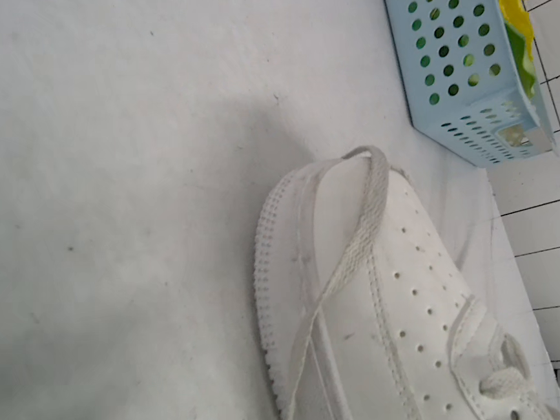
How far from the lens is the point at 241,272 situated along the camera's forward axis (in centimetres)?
15.5

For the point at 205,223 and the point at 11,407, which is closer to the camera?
the point at 11,407

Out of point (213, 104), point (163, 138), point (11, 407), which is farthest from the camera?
point (213, 104)

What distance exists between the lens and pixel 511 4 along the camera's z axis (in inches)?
13.66

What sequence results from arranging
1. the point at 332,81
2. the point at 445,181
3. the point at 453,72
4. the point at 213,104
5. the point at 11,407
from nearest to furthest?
the point at 11,407 < the point at 213,104 < the point at 332,81 < the point at 453,72 < the point at 445,181

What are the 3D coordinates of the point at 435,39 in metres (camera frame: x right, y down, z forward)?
(0.116, -0.117, 0.309)

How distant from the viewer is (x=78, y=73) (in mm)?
129

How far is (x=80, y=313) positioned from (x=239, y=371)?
53 mm

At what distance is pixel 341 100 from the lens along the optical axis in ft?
0.80

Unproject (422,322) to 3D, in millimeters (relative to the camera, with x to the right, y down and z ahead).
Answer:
(47, 35, 137)

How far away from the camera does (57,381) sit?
0.347 ft

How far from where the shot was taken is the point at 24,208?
11.0 cm

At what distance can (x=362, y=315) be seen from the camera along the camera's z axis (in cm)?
13.2

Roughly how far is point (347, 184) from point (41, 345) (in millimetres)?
95

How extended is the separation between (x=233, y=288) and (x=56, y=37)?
84 millimetres

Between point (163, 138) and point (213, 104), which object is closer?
point (163, 138)

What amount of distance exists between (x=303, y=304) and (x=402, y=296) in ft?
0.11

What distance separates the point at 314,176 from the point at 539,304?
1.830 feet

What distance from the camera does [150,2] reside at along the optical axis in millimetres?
156

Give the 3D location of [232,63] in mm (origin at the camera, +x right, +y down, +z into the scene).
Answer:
(-17, -55, 180)

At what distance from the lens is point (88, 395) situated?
110 millimetres

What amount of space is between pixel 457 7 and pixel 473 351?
0.25 metres

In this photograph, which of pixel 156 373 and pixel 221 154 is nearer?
pixel 156 373
